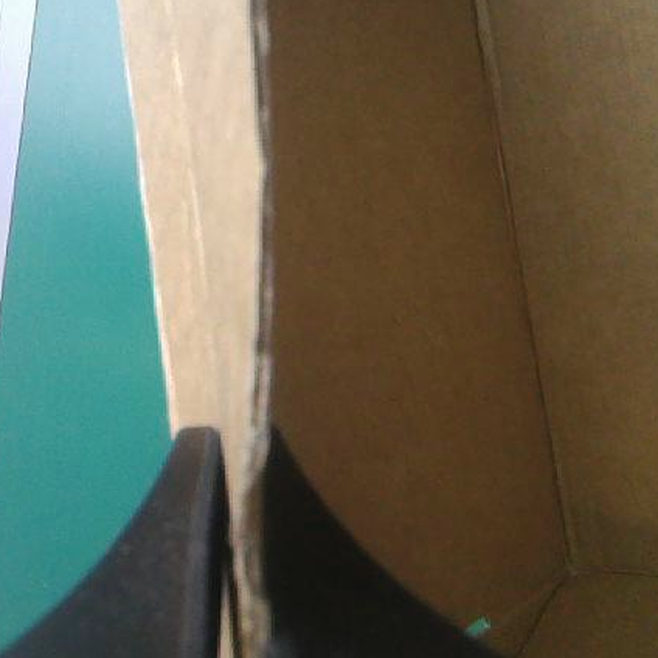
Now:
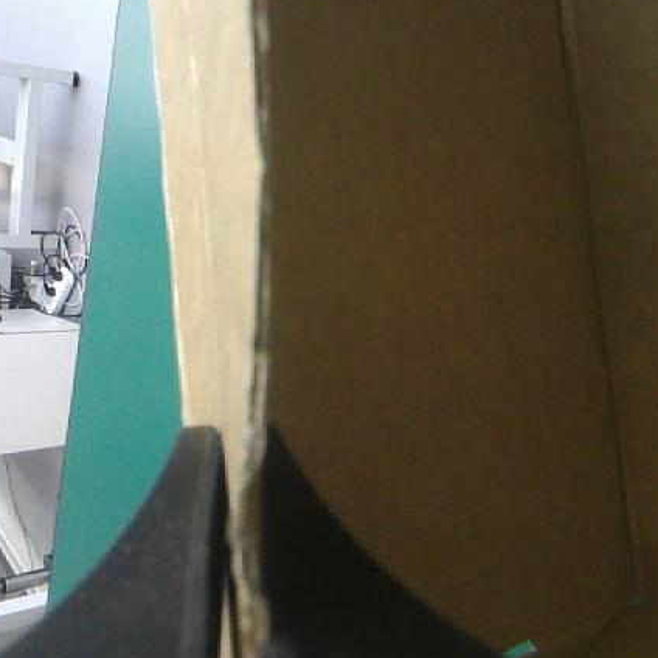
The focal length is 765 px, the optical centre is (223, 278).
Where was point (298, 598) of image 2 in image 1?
on the gripper
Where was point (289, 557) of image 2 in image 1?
on the gripper
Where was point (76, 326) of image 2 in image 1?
out of view
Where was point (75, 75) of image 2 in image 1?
out of view
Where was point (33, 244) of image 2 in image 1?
out of view
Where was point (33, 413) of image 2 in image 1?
out of view
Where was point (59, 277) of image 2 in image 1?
out of view
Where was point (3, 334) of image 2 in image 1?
out of view
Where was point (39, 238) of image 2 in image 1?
out of view
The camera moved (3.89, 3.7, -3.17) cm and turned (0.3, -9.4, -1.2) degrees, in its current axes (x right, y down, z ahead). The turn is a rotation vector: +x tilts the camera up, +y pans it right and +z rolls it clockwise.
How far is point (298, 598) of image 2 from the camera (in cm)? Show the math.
Same point in image 1: it moves with the camera, so can't triangulate
Depth by eye ≈ 7.2 cm
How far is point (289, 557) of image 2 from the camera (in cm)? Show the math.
Same point in image 1: it moves with the camera, so can't triangulate
Depth by eye ≈ 7.9 cm
